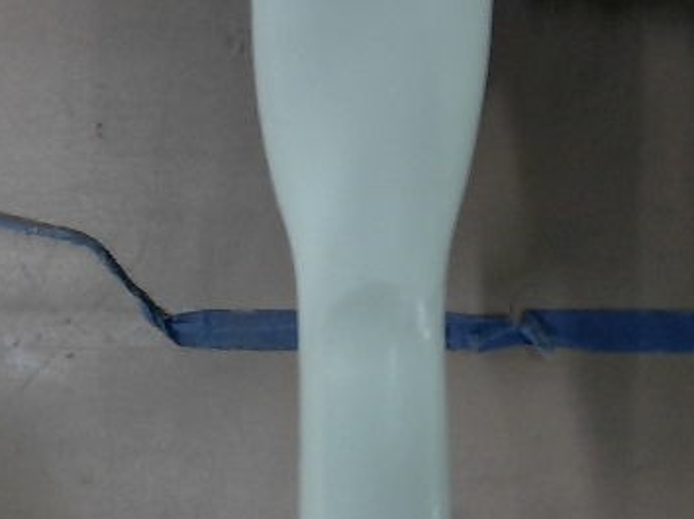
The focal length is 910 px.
Input: I'd like to know the distance between point column 234, row 224 and point column 122, row 471.
A) 7.2 cm B) 3.7 cm
Output: A
Input: Estimate the real-world distance between point column 679, row 241 and point column 157, row 255.
A) 55.5 cm B) 25.8 cm C) 12.0 cm
Output: C
Input: If I'm looking through this camera, how far away is point column 122, row 471?
A) 49.9 cm B) 107.6 cm C) 232.2 cm D) 23.1 cm
Output: D
Input: How far are point column 228, row 439 and point column 665, row 2 from each other?
A) 14.2 cm B) 4.1 cm C) 26.4 cm D) 7.6 cm
Output: A
Input: the depth at point column 228, row 439?
A) 10.8 cm B) 22.5 cm
Output: B
